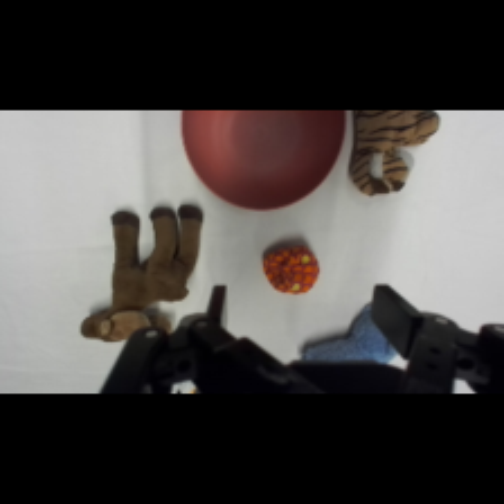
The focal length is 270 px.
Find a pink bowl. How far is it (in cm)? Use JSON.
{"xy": [255, 160], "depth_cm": 35.1}
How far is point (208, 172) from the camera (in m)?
0.319
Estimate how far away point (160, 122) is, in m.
0.341
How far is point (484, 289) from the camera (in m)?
0.425
